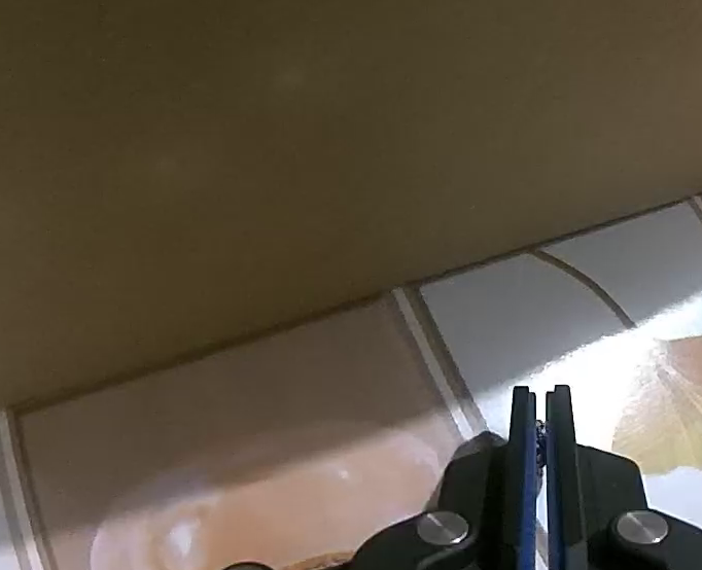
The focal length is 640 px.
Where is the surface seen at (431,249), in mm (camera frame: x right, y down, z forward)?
(17, -8, 134)

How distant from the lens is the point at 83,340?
4.46 inches

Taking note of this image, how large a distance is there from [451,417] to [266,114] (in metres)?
0.079

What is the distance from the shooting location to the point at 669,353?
0.141m

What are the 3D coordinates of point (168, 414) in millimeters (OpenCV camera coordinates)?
(-40, 27, 128)

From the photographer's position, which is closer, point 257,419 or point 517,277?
point 257,419

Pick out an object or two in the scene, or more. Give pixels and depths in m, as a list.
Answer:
- open cardboard box [331,8]: 0.068 m

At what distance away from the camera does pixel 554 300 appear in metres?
0.147

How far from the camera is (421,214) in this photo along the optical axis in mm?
119

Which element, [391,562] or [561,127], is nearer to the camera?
[391,562]

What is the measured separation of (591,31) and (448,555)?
77 millimetres

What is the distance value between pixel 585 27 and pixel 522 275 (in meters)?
0.077

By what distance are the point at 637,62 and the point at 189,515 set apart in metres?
0.119

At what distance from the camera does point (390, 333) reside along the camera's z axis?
0.141 m

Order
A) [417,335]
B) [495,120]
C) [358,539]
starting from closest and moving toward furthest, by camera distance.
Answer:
[495,120] < [358,539] < [417,335]

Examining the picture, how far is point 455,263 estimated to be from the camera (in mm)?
145

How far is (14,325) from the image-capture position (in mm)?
101

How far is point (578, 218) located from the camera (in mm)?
148
